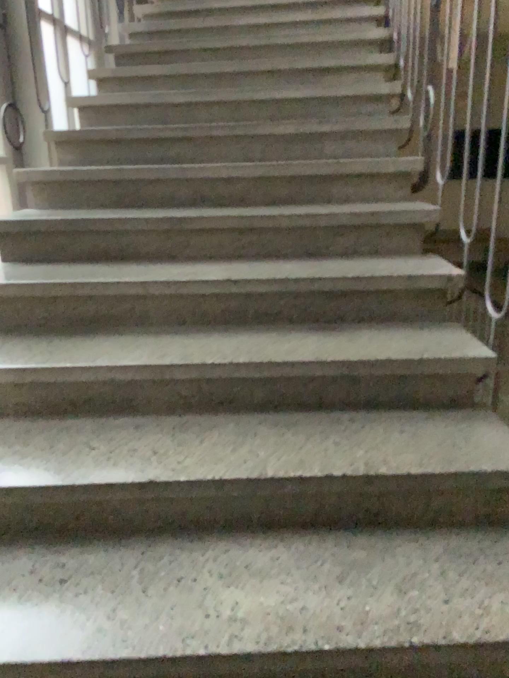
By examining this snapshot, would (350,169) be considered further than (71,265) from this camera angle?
Yes

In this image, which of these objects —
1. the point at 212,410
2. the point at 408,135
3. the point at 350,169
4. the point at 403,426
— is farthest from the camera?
the point at 408,135

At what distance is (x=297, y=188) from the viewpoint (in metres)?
2.19

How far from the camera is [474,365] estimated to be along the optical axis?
147 cm

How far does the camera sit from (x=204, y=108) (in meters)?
2.70

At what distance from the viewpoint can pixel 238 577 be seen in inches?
44.8

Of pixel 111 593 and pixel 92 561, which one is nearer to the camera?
pixel 111 593

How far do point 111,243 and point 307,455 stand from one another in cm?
112

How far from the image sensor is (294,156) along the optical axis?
2.35m

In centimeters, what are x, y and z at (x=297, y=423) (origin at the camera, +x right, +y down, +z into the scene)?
(11, 24, 144)

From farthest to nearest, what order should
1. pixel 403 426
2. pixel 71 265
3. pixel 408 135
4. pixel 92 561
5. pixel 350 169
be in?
pixel 408 135 > pixel 350 169 > pixel 71 265 > pixel 403 426 > pixel 92 561

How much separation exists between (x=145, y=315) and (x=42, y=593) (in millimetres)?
876

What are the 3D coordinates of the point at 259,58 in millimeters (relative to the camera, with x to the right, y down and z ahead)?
(35, -1509, 3055)

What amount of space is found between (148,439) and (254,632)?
21.4 inches

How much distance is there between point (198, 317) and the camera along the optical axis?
5.75 feet

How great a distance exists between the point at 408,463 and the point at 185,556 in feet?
1.76

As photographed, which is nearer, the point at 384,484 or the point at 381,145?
the point at 384,484

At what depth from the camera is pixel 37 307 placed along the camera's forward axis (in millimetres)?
1758

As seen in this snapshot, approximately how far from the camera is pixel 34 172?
7.33 ft

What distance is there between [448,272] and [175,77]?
199 cm

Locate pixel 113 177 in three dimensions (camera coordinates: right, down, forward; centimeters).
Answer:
(-58, -64, 229)

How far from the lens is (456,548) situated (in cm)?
120

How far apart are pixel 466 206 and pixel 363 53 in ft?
5.46
